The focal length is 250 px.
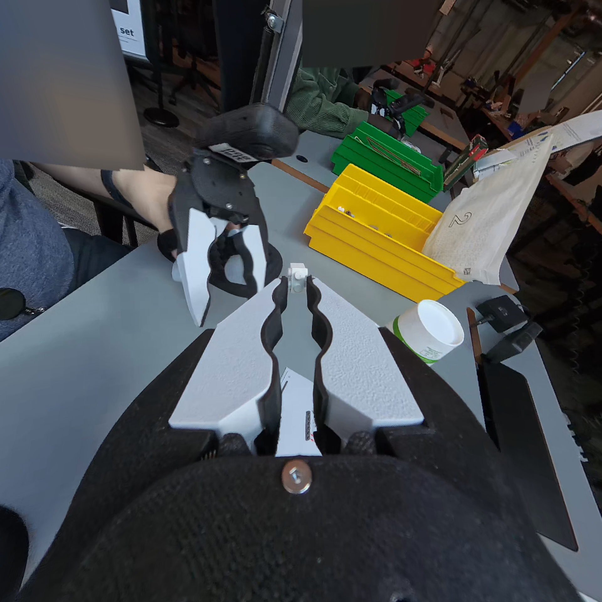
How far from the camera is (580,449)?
1.302m

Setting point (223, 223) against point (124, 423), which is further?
point (223, 223)

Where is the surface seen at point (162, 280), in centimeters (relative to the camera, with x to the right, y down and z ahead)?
(-18.8, -2.8, 34.5)

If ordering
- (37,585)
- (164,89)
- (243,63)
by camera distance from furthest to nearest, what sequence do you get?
(164,89)
(243,63)
(37,585)

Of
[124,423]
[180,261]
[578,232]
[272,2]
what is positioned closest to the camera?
[124,423]

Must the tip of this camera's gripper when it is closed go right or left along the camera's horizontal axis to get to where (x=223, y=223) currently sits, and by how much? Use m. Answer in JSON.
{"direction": "left", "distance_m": 0.079}

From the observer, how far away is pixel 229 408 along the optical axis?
67mm

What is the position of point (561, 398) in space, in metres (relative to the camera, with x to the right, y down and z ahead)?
(1.710, 0.643, 1.658)

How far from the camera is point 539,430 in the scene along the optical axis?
0.412 m

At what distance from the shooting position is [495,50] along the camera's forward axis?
4.723m

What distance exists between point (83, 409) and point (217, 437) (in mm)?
262

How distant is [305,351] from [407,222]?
0.419 meters

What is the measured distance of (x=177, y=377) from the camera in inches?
2.99

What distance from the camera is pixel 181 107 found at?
2.234m

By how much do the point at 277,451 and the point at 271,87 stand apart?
74.1cm

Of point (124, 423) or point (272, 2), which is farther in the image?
point (272, 2)

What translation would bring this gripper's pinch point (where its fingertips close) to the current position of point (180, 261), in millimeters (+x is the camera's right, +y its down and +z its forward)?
(-101, -21, 62)

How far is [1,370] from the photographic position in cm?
23.4

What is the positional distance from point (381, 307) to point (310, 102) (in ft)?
2.452

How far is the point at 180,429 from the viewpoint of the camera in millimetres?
63

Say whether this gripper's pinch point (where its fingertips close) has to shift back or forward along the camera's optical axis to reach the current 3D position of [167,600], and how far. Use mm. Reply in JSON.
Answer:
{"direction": "back", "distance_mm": 116}

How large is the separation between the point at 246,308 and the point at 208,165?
0.630 feet

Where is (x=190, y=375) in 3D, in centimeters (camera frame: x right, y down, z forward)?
(-3.4, 2.3, 7.7)

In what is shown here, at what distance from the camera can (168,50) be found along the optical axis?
2.396m

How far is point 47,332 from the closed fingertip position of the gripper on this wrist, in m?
0.289

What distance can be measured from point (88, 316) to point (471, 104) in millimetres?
6742

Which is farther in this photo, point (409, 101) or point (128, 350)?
point (409, 101)
